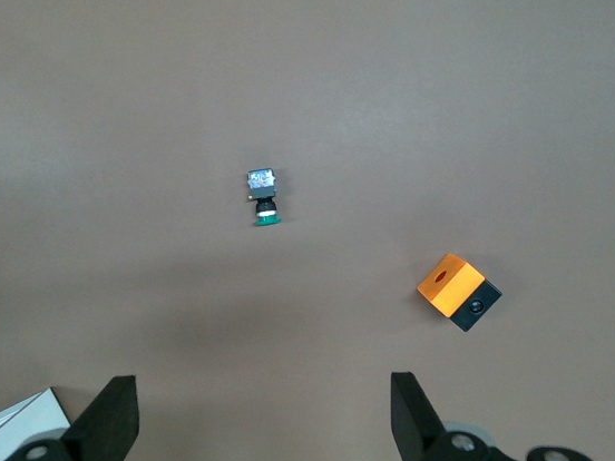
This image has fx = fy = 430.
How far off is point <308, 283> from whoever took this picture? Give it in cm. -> 65.2
